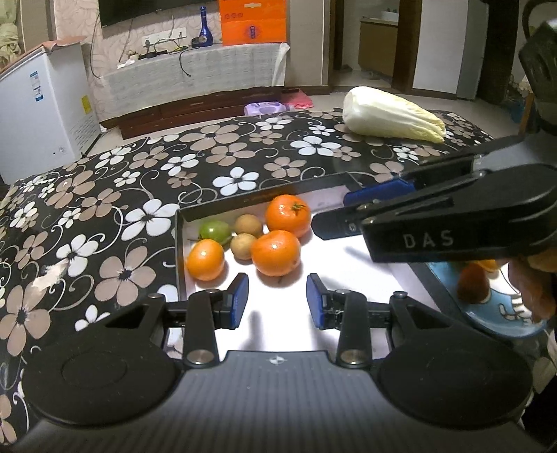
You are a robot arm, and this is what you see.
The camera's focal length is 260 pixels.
The point at (110, 174) is how far from the point at (368, 379)?
A) 435 millimetres
B) 825 millimetres
C) 230 millimetres
A
Depth estimate for the point at (110, 174), please.
A) 167 millimetres
B) 78 millimetres
C) 354 millimetres
C
What is the true 3D distance from the point at (308, 164) to the point at (313, 143)?
A) 65 millimetres
B) 177 millimetres
C) 292 millimetres
D) 107 millimetres
A
which of the point at (368, 379) and the point at (233, 84) does the camera see from farther away
A) the point at (368, 379)
B) the point at (233, 84)
B
How far does the point at (390, 147) sit from the point at (250, 124)?
A) 420 millimetres
B) 250 millimetres
B
How much farther from the camera is the point at (250, 124) than the point at (308, 164)?
A) 107 millimetres
B) 59 millimetres
A
Along the viewing direction, how far away is the point at (390, 147)?
A) 181 millimetres
B) 582 millimetres
C) 267 millimetres
D) 394 millimetres
D
